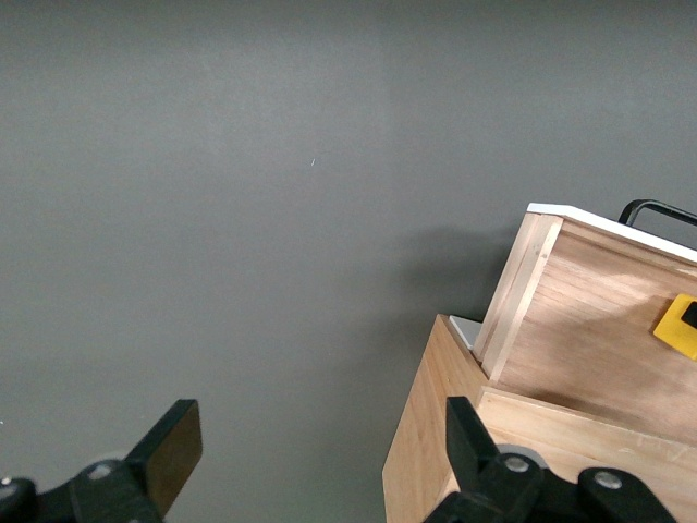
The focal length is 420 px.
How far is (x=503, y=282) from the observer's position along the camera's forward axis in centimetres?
42.1

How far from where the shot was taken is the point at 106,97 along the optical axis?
0.505 m

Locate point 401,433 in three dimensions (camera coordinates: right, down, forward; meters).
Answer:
(0.067, 0.226, 0.570)

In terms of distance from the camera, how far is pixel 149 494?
116mm

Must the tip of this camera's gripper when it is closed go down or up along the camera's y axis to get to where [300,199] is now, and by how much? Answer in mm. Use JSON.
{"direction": "up", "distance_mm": 145}

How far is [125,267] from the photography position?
552 millimetres

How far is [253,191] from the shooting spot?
0.528 m

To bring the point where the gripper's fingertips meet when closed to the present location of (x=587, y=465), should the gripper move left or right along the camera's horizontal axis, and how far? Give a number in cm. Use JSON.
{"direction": "right", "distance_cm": 22.1}

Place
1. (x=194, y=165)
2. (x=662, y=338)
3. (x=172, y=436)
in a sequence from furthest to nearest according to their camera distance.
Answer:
1. (x=194, y=165)
2. (x=662, y=338)
3. (x=172, y=436)

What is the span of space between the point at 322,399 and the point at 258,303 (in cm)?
16.4

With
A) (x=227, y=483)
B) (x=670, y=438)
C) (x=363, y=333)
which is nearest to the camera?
(x=670, y=438)

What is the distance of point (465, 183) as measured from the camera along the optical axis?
1.720 ft

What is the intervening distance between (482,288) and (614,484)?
47.4 cm

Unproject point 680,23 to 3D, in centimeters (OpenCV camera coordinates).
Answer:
(37.6, -27.8, 48.2)

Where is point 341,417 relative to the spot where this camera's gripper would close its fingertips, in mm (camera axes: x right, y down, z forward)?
(-5, 153, 435)

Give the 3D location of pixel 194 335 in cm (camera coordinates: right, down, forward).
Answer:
(-21.4, 9.4, 57.2)

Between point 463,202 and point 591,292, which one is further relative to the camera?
point 463,202

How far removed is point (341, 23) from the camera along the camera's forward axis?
1.592 feet

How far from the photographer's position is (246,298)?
1.837ft

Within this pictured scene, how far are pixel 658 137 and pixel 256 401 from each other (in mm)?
622

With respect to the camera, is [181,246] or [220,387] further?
[220,387]

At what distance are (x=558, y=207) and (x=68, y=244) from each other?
0.579 metres

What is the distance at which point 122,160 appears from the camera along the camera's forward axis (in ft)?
1.711

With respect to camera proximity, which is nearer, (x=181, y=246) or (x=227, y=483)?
(x=181, y=246)

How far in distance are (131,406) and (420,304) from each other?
1.428ft

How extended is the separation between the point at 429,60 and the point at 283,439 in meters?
0.540

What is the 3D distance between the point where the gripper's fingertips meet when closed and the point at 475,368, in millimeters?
271
